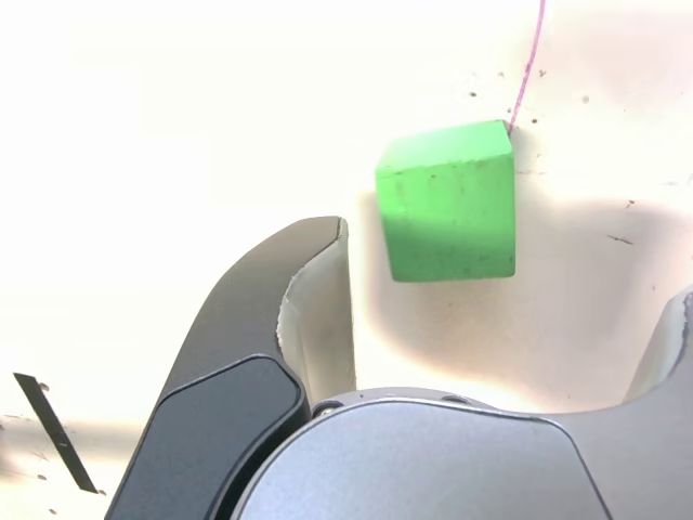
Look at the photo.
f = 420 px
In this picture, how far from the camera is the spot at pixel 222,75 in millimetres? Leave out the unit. 162
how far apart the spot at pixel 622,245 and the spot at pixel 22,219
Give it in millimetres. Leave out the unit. 288
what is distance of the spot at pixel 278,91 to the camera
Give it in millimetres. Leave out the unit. 160
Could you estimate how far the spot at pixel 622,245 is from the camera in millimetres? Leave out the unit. 160
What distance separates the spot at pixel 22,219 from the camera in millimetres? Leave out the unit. 226
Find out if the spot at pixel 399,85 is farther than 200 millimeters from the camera nope
